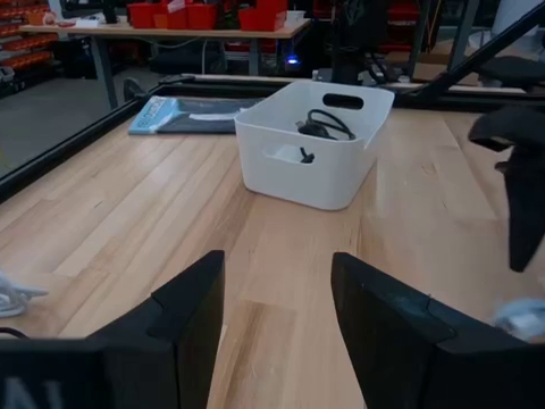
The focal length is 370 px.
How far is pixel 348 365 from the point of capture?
23.8 centimetres

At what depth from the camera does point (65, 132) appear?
9.894 ft

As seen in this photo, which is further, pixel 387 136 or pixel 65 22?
pixel 65 22

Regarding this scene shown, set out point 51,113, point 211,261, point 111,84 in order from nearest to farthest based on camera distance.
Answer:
point 211,261
point 111,84
point 51,113

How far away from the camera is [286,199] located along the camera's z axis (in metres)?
0.406

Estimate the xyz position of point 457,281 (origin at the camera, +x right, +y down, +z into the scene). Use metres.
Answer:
(0.151, 0.063, 0.308)

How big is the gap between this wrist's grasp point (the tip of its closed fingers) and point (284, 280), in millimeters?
197

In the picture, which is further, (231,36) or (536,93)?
(231,36)

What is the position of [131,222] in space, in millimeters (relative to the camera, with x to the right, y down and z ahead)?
(-144, 18, 365)

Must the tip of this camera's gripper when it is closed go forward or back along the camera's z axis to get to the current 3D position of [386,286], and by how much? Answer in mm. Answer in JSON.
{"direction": "back", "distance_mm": 27}

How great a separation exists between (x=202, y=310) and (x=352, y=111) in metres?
0.485

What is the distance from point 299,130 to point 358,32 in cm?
23.9

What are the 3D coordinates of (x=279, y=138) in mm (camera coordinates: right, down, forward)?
(7, -66, 368)

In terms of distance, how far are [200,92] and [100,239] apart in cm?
50.4

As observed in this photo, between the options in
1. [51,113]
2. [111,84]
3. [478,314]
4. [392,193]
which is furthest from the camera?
[51,113]

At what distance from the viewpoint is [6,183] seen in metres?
0.402

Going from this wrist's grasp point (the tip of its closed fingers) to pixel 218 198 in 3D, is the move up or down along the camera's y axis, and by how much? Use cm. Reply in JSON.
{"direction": "up", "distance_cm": 2.7}

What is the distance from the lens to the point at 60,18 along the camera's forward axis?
8.969 feet

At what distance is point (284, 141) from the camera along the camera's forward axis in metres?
0.368

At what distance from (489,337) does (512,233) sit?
252mm

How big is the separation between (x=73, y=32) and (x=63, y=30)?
0.083m

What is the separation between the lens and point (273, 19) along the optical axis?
225.4 cm

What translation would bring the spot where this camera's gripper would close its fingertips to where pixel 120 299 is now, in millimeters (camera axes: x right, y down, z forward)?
(-121, 53, 167)

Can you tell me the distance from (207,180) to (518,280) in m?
0.325

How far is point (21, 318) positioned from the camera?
0.258 m

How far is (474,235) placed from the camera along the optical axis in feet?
1.188

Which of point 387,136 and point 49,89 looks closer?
point 387,136
